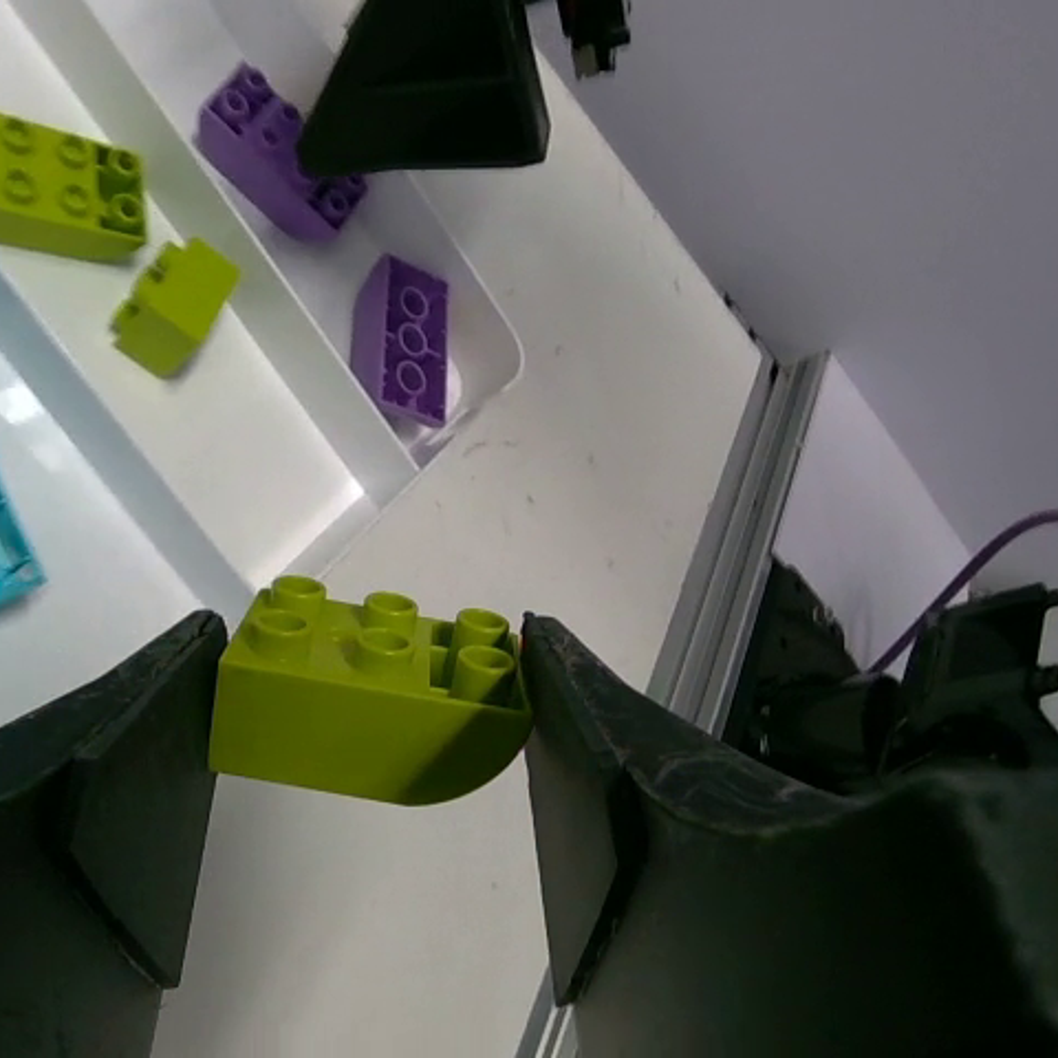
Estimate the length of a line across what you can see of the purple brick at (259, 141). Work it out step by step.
True span ≈ 6.1 cm
Endpoints: (213, 95), (341, 223)
Apparent span = √((341 - 213)² + (223 - 95)²) = 181 px
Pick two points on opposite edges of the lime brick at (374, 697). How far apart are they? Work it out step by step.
True span ≈ 3.4 cm
Endpoints: (358, 794), (393, 594)
Apparent span = √((393 - 358)² + (794 - 594)²) = 203 px
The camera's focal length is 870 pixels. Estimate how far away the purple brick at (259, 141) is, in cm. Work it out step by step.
Depth = focal length × true span / apparent span = 870 × 6.1 / 181 = 29.3 cm
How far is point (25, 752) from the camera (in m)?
0.09
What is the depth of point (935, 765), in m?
0.35
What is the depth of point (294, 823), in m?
0.29
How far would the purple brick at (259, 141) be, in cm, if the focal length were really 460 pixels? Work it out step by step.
Depth = focal length × true span / apparent span = 460 × 6.1 / 181 = 15.5 cm
